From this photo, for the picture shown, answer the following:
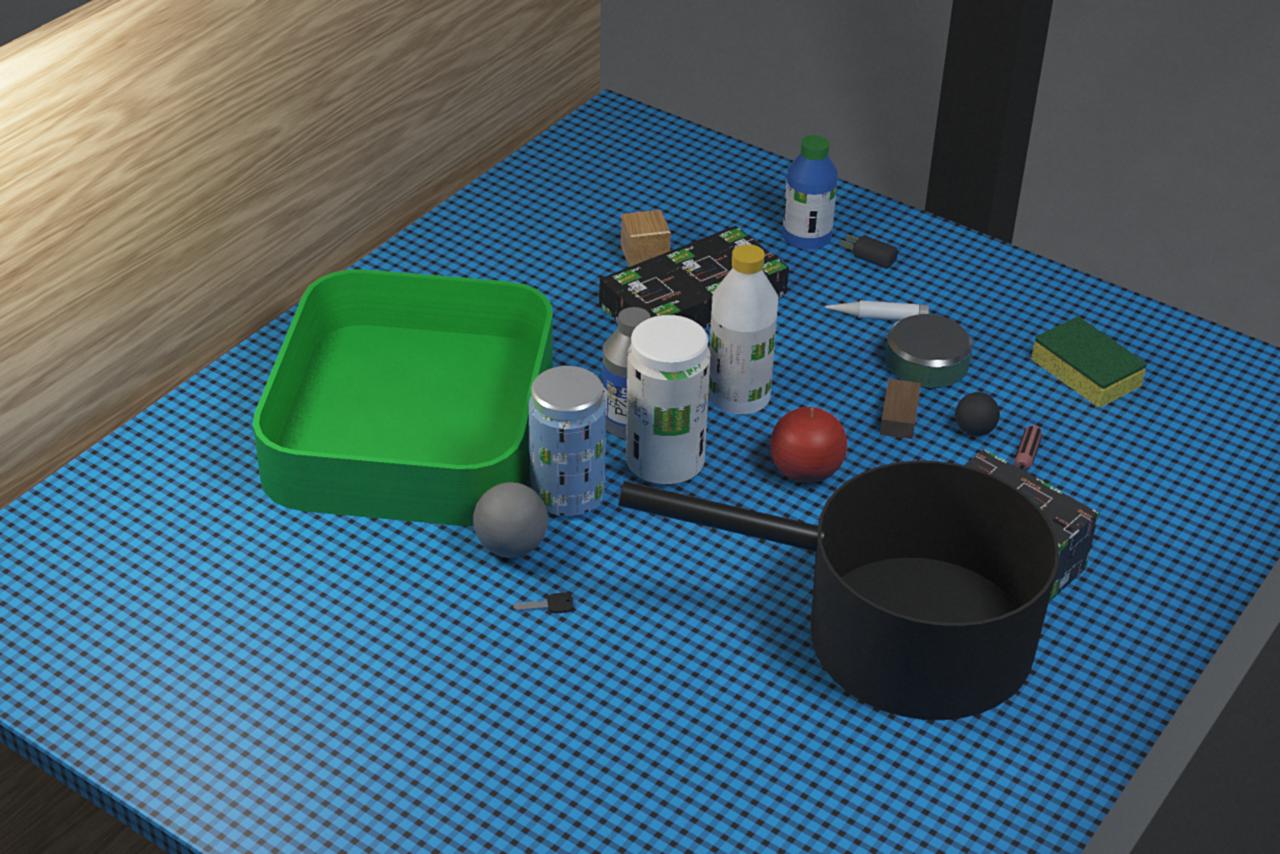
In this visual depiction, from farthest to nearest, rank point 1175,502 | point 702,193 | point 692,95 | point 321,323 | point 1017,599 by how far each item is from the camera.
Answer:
point 692,95, point 702,193, point 321,323, point 1175,502, point 1017,599

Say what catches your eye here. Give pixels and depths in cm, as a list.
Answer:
- can [928,350]: 199.2 cm
- sponge [1088,361]: 199.2 cm

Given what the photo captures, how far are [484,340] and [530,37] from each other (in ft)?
1.426

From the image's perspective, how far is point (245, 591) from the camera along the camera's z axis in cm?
176.3

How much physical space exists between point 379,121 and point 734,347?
19.02 inches

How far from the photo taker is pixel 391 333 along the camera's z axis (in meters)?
2.047

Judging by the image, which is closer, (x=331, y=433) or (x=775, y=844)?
(x=775, y=844)

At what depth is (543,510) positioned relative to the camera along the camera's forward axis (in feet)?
5.841

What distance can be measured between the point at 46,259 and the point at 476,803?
63.1cm

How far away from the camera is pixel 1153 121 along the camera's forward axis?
13.787ft

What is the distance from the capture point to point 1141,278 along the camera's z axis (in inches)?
148.33

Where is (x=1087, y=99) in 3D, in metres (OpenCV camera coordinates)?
(0.951, -0.696, 4.265)

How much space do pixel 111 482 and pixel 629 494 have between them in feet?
1.728

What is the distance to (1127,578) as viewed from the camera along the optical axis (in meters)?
1.799

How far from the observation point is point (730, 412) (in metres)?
1.965

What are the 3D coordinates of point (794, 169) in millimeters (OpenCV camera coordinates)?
(165, -274, 2139)

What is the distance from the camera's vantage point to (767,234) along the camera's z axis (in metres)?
2.203

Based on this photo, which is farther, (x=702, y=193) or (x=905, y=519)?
(x=702, y=193)
